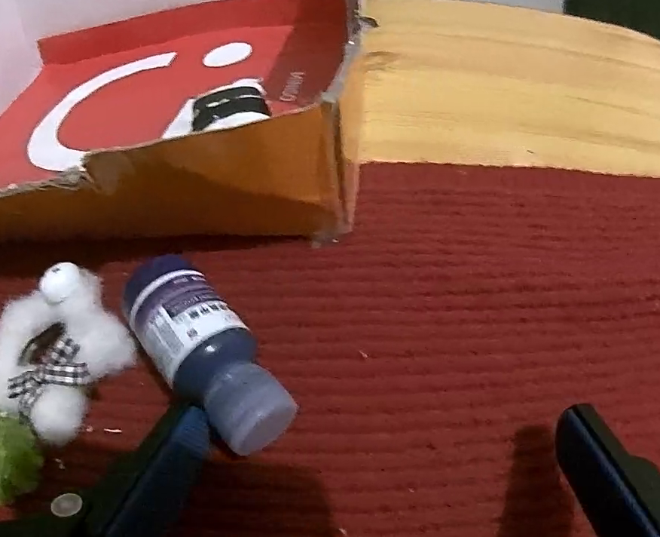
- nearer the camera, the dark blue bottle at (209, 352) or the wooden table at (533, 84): the dark blue bottle
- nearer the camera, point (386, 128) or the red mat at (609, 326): the red mat at (609, 326)
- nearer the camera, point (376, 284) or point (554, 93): point (376, 284)
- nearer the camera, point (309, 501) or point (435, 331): point (309, 501)
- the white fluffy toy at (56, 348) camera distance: 12.6 centimeters
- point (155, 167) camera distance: 12.4 centimeters
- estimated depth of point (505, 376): 11.5 centimeters
